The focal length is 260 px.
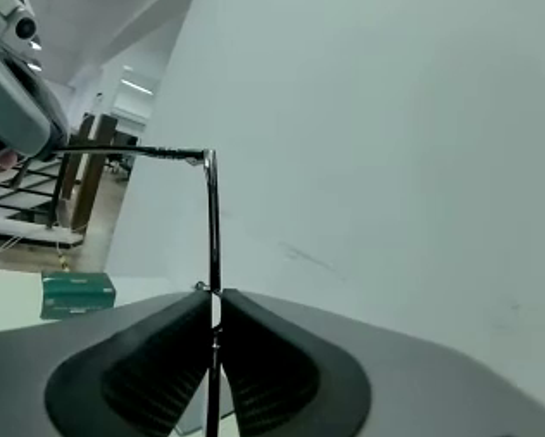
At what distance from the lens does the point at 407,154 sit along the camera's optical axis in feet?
1.45

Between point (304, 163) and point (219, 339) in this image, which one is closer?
point (219, 339)

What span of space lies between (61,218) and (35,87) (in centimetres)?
275.6

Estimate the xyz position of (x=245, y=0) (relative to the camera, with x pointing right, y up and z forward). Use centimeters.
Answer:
(-6.6, 79.7, 75.7)

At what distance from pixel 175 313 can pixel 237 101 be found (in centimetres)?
74.7

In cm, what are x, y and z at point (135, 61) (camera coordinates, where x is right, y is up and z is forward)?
(-217.3, 251.6, 331.8)

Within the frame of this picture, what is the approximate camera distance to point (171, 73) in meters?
1.04

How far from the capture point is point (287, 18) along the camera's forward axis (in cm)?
62.9

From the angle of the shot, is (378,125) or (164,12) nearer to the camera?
(378,125)

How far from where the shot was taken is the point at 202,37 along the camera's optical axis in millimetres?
909

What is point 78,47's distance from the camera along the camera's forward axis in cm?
382.6

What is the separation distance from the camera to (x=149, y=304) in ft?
0.30

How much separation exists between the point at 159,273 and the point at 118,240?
0.48 metres

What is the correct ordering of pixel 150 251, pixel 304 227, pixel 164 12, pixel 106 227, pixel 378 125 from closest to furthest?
pixel 378 125 → pixel 304 227 → pixel 150 251 → pixel 164 12 → pixel 106 227

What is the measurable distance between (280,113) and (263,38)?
291mm

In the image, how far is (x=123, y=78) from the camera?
370.4cm

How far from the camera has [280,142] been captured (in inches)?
24.09

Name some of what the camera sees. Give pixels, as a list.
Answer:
- glasses [211,216]
